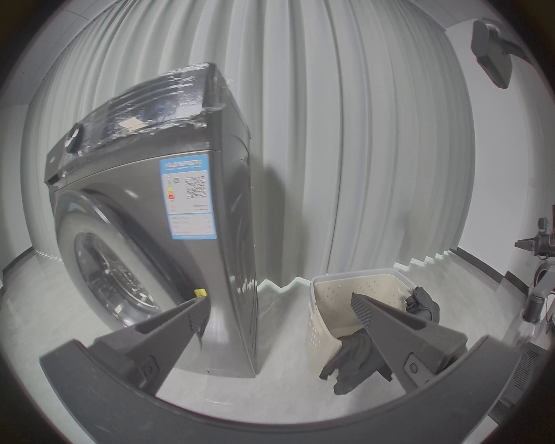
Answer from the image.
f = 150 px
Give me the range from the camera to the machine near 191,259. Approx. 20.1 cm.
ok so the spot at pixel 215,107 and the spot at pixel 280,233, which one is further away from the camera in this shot The spot at pixel 280,233.
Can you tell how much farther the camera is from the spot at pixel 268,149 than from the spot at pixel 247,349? Approx. 37.5 cm.
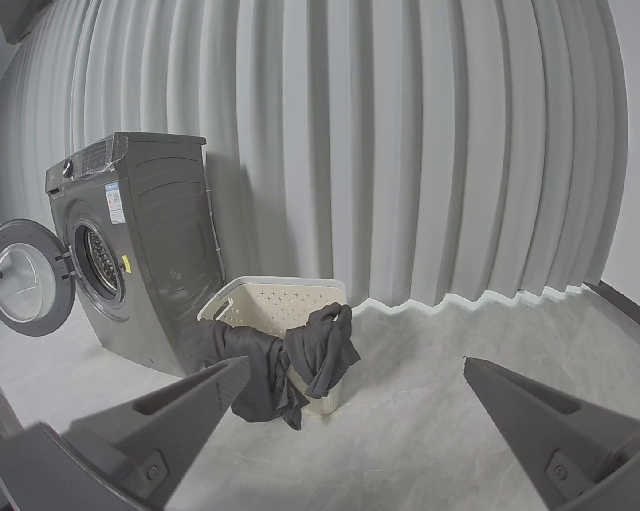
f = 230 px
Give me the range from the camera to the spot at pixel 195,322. Approx. 80.0 cm.
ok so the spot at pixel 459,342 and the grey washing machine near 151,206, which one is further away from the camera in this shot The spot at pixel 459,342.
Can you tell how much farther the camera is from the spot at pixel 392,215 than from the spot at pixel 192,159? Approx. 17.1 cm.
